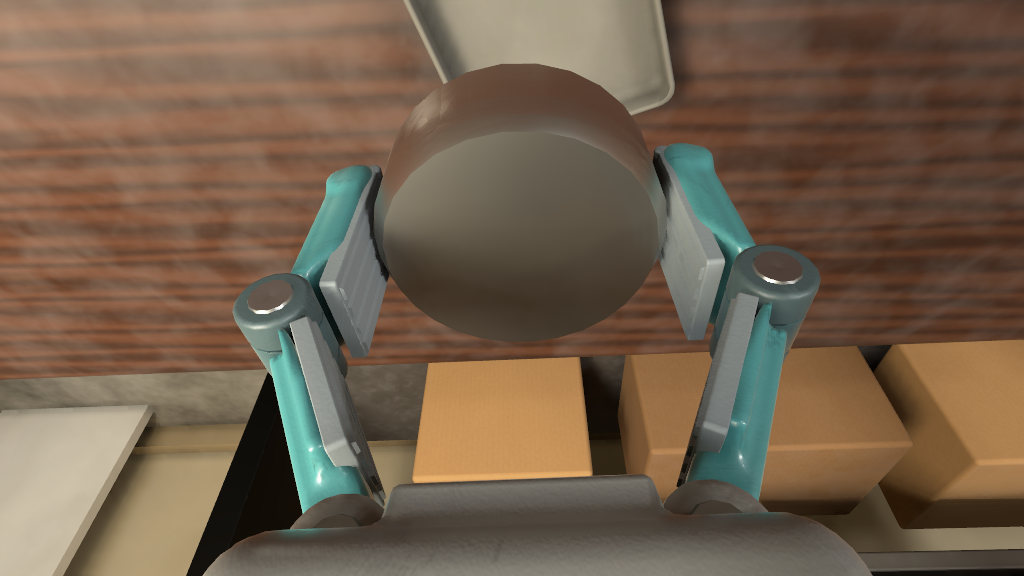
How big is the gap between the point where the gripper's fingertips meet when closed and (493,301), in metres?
0.023

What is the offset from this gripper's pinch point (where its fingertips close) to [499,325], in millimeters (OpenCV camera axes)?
(-5, 29, 7)

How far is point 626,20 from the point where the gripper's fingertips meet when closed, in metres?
0.259

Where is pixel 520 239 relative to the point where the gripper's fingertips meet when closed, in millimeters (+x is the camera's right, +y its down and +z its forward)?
(0, 7, -14)

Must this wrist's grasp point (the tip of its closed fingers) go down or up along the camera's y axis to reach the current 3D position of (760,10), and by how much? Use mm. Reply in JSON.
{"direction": "up", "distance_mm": 156}

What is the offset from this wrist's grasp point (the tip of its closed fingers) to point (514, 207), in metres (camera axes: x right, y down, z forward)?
(-0.001, 0.001, -0.020)

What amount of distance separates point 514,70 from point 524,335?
67 millimetres

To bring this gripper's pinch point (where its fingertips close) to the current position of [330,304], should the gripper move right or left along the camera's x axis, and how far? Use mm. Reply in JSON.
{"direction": "left", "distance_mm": 39}

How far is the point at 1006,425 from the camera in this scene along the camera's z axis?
3.327 ft

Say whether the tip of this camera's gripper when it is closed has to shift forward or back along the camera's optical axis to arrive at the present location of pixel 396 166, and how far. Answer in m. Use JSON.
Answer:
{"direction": "back", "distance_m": 0.023}

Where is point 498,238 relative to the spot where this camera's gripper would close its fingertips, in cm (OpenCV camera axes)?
(-0.5, 0.7, -1.4)

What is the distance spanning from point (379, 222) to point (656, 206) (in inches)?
2.44

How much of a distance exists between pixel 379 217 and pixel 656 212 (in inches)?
2.43

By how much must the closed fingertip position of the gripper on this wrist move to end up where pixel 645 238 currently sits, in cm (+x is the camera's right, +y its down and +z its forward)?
(2.9, 0.7, -1.4)

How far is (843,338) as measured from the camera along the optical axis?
558 millimetres

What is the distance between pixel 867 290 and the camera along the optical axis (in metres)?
0.508

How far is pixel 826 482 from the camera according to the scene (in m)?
1.065

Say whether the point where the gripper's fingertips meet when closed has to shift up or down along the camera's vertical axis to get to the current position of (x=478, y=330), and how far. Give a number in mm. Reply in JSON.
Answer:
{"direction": "down", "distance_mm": 30}

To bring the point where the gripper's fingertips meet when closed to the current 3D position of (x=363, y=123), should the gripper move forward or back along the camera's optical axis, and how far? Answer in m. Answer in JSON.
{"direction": "forward", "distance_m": 0.251}

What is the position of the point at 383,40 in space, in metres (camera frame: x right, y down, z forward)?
(-0.084, -0.162, 0.345)
